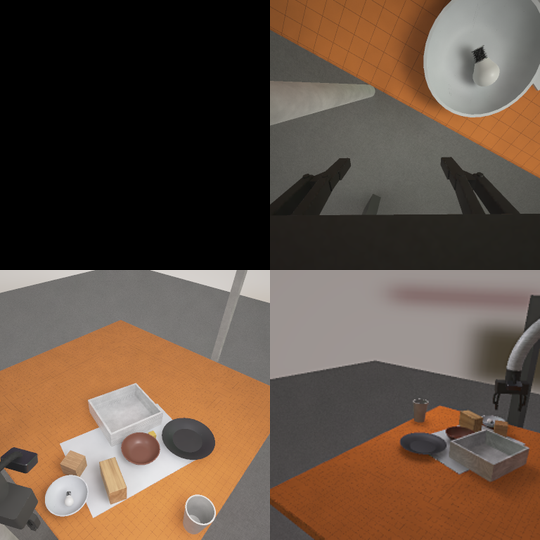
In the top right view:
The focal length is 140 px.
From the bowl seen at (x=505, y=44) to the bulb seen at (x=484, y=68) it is 4 cm.
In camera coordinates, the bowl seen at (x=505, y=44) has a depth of 14 cm.
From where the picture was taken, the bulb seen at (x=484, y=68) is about 13 cm away.
